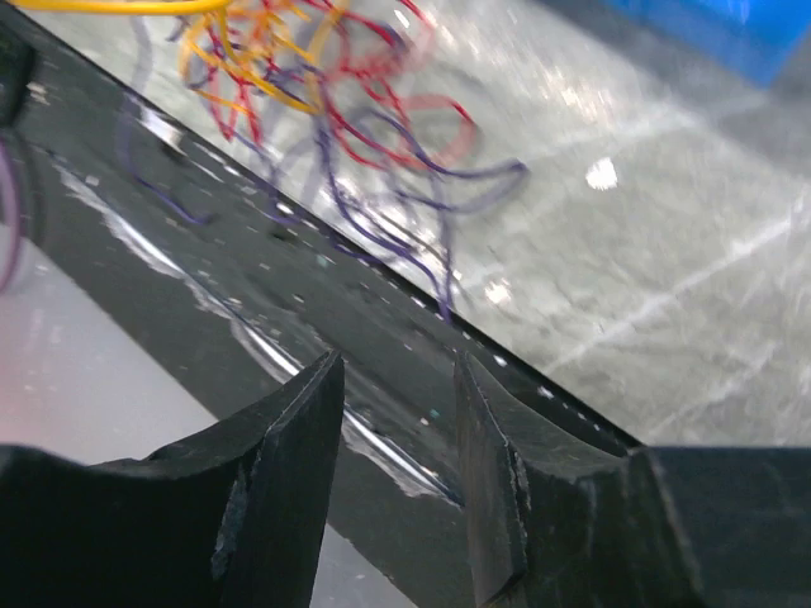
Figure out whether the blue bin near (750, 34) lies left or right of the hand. right
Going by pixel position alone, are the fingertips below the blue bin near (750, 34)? yes
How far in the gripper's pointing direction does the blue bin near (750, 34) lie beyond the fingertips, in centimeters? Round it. 4 centimetres
